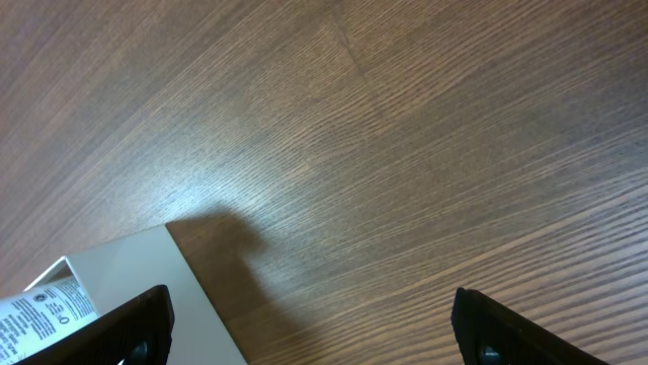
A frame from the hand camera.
Estimate the real-world distance between the spot at (260, 206) and the spot at (390, 169).

about 12.3 centimetres

What's the spatial distance between the spot at (64, 185) and the spot at (346, 163)?

about 34.6 centimetres

Estimate how far from the lens the spot at (510, 214) is.

about 23.8 centimetres

The spot at (64, 185) — depth?

about 38.7 centimetres

Answer this for the image: the spot at (560, 278) closer to the camera than the spot at (260, 206)?

yes

Depth difference? the spot at (55, 77) vs. the spot at (390, 169).

about 10.8 centimetres

